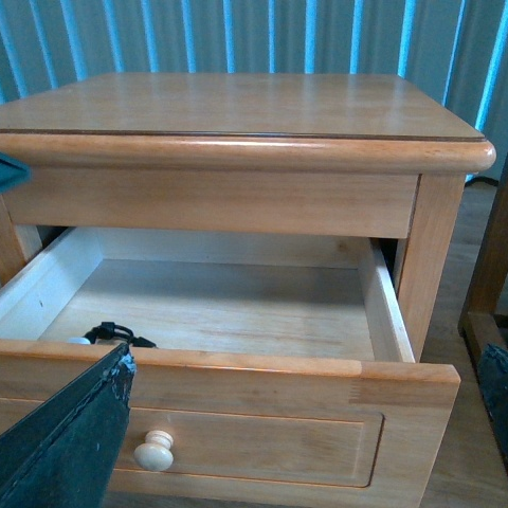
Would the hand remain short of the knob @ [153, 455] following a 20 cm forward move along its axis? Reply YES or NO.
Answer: NO
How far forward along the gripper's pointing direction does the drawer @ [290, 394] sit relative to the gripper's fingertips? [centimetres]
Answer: 10.2
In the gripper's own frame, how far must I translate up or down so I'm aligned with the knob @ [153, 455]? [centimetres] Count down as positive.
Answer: 17.2
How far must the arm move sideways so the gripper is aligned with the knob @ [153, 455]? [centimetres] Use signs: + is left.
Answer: 7.8
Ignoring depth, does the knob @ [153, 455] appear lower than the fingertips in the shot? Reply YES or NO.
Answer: YES
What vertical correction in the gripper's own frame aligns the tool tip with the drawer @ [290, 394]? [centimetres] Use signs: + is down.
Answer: 12.6
